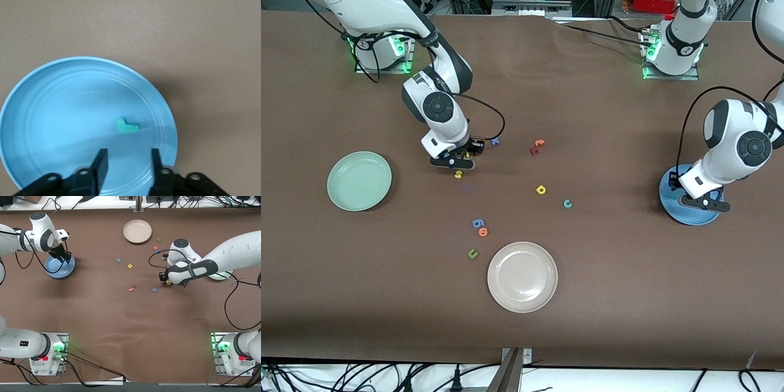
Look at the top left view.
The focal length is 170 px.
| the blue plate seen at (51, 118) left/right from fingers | left by 0.095 m |
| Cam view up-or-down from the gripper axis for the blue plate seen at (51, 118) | up |
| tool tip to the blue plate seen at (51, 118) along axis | 0.038 m |
